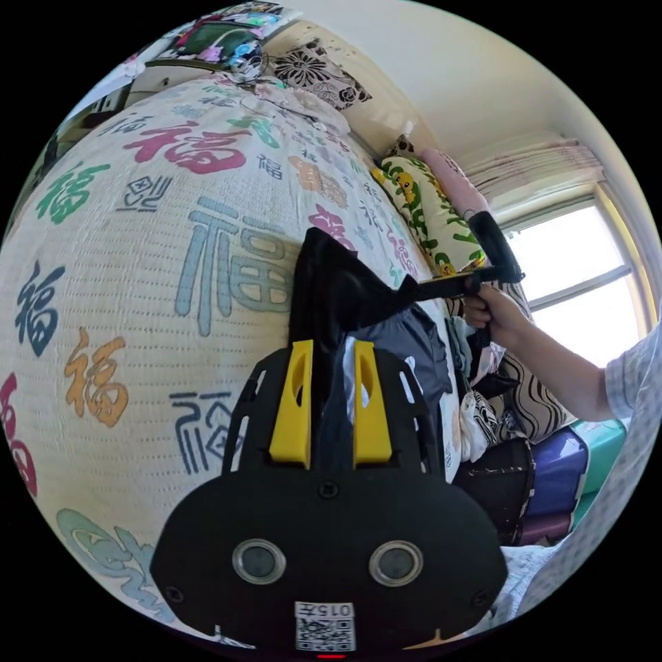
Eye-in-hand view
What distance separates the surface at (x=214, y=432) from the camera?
Around 122 mm
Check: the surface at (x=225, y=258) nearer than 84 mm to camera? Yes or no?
No
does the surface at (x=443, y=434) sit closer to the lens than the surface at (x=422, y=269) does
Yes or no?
Yes
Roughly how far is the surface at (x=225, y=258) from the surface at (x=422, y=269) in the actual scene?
Around 822 mm
